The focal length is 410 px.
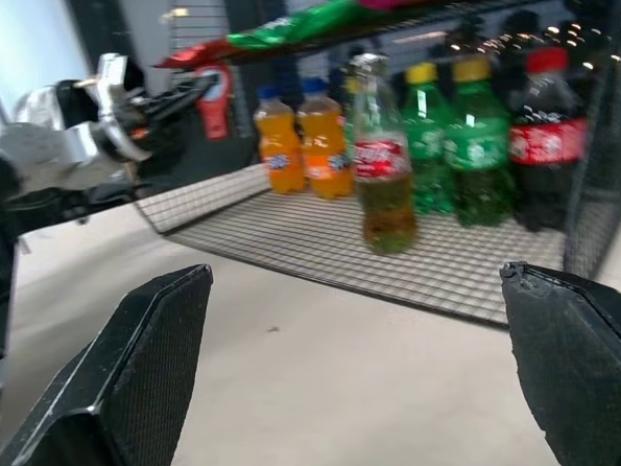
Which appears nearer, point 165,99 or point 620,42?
point 620,42

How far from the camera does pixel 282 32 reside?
372 mm

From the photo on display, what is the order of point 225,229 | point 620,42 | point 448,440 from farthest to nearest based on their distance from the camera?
point 225,229
point 620,42
point 448,440

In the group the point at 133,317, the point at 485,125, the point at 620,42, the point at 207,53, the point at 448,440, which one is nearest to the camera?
the point at 133,317

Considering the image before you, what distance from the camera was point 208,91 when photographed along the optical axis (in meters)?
0.447

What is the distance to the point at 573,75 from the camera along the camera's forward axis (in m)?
0.346

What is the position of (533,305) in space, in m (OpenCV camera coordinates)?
(0.046, 0.015, 0.084)

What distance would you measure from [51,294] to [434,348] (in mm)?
408

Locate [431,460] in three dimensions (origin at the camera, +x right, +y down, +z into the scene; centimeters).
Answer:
(5.7, 10.6, 18.9)

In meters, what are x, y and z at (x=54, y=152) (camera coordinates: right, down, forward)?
(-0.259, -0.082, 0.416)

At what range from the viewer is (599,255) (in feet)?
0.998

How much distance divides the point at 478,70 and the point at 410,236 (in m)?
0.159

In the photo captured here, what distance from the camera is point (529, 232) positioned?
384 mm

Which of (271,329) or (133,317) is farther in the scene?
(271,329)

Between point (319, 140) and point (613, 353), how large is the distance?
0.503 metres

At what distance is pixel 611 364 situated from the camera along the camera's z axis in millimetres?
62

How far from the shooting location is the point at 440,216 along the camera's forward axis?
0.455 metres

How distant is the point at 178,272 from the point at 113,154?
1.340 ft

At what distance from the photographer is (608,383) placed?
62 millimetres

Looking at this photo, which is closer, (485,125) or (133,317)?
(133,317)

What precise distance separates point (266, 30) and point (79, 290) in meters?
0.330

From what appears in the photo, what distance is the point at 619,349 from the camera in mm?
62

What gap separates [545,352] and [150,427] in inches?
2.89
